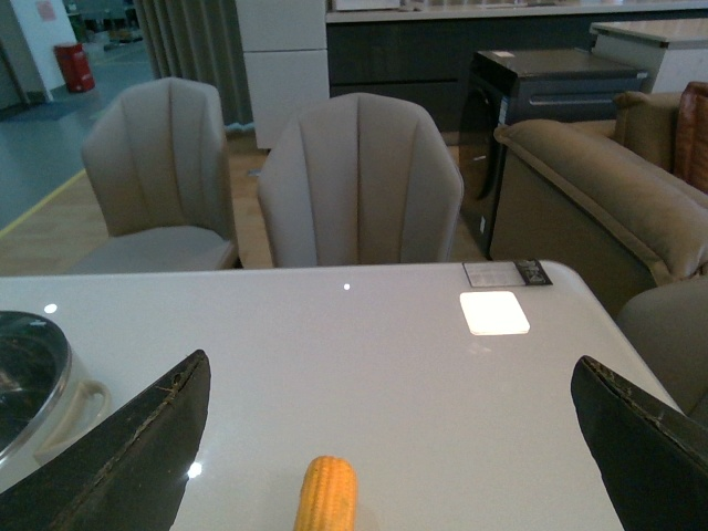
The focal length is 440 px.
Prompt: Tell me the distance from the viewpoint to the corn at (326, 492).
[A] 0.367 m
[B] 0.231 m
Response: [A]

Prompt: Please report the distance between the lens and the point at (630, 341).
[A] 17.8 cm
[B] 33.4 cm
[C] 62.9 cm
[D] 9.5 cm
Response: [C]

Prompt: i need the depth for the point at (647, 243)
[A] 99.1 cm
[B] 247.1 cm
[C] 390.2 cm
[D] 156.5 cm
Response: [A]

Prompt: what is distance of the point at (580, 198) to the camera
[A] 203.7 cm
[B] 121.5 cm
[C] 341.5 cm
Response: [B]

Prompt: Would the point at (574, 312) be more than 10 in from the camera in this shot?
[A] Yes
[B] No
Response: [A]

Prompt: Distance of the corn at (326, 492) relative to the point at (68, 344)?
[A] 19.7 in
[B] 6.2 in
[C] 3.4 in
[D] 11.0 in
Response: [D]

